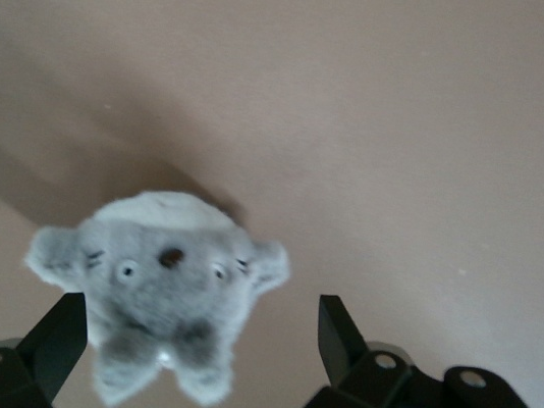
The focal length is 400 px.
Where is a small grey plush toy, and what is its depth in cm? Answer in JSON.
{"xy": [170, 275], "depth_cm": 16.5}
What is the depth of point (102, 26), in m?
0.185
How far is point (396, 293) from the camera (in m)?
0.277
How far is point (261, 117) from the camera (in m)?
0.215
